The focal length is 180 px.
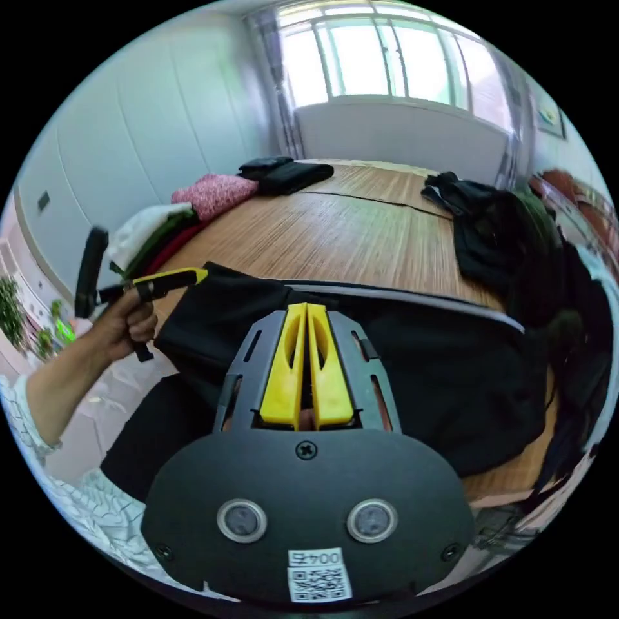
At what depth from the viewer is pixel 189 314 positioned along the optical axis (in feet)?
1.303

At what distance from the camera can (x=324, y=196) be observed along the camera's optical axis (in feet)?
2.471

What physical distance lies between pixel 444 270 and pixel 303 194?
2.463 feet

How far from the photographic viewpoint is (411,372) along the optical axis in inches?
10.08

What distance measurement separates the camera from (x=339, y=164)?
1.190m

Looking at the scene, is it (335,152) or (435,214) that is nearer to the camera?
(435,214)

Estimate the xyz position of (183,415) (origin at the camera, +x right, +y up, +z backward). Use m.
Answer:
(-0.250, -0.205, -0.274)

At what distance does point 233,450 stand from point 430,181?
128.2 centimetres

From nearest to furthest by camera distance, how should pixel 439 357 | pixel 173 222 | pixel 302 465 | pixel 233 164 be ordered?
pixel 302 465 < pixel 439 357 < pixel 173 222 < pixel 233 164

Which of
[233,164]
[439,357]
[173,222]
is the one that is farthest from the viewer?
[233,164]

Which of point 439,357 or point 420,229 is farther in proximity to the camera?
point 420,229

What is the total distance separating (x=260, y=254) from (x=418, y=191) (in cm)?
88.7

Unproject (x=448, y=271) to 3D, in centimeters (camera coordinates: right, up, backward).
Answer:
(39.2, 11.7, -40.6)

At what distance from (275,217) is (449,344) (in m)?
0.736

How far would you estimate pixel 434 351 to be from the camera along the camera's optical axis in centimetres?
26.2

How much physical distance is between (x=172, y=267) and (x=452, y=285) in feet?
3.313

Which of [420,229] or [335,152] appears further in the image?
[335,152]

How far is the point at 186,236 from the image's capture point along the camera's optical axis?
73.4 centimetres

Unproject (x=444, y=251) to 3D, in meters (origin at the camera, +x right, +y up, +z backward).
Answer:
(0.426, 0.191, -0.448)

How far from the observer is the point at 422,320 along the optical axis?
0.969 ft

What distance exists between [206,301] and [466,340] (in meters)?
0.561

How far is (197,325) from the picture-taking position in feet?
1.246

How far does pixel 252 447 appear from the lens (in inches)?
1.73
